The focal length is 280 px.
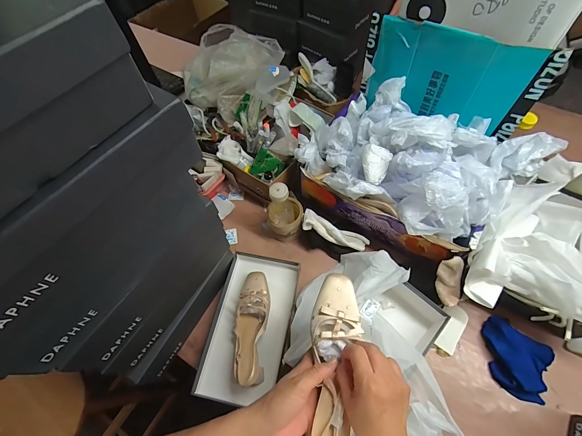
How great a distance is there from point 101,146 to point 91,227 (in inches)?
3.31

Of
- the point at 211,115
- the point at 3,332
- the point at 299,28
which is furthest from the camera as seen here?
the point at 299,28

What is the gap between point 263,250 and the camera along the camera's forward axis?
73.8 centimetres

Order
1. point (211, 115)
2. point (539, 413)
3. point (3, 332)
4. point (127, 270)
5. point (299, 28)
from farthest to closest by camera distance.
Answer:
point (299, 28), point (211, 115), point (539, 413), point (127, 270), point (3, 332)

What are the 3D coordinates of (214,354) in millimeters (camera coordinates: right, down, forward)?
(-166, 296, 606)

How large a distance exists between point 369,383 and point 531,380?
0.439 meters

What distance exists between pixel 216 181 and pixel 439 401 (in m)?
0.673

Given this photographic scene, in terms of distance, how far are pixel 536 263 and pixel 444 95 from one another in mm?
386

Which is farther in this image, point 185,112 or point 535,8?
point 535,8

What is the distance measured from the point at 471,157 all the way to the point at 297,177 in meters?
0.395

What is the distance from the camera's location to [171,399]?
3.390 feet

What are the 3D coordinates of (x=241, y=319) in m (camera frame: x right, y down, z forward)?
(-0.107, 0.221, 0.605)

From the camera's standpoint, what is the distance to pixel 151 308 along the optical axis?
0.467 meters

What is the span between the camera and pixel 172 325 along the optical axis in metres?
0.551

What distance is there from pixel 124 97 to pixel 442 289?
61.3 cm

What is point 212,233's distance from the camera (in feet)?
1.736

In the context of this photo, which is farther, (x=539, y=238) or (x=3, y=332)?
(x=539, y=238)

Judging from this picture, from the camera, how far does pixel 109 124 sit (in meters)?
0.265

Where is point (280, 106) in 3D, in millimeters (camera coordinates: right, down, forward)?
(-29, -303, 755)

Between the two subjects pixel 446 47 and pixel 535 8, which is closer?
pixel 535 8

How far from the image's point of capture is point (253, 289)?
632 mm

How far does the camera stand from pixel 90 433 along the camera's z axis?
0.811m

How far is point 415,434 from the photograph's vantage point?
40.2 cm
